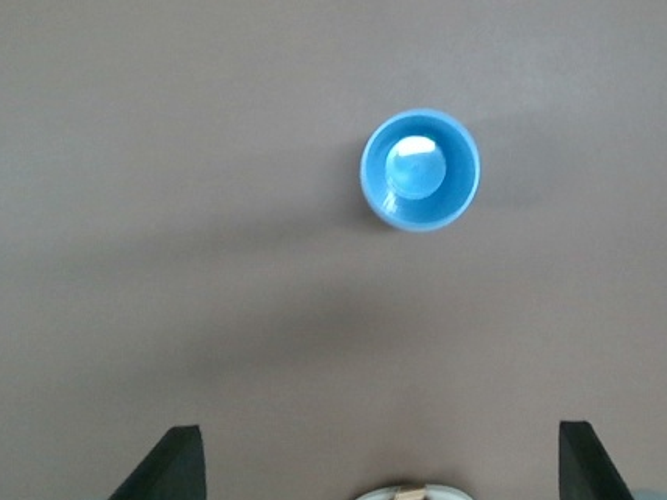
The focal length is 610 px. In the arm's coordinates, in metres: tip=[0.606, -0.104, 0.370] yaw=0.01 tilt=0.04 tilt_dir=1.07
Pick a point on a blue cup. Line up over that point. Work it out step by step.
Blue cup: pixel (419, 172)
Going straight down, the gripper lands at: (397, 247)
Error right in the picture ≈ 0.020 m
Error up in the picture ≈ 0.067 m
Picture right, in the arm's axes = (cos(yaw), sin(yaw)) = (cos(0.01), sin(0.01)) = (1.000, 0.010)
Picture up, in the arm's axes = (-sin(yaw), cos(yaw)) = (-0.010, 1.000)
Move = error right × picture right + error up × picture up = 0.020 × (1.000, 0.010) + 0.067 × (-0.010, 1.000) = (0.019, 0.067) m
New position = tip + move = (0.606, -0.104) + (0.019, 0.067) = (0.625, -0.037) m
Length of the move = √(0.019² + 0.067²) = 0.070 m
Already lined up (within 0.02 m)? 0.070 ≥ 0.02, so no
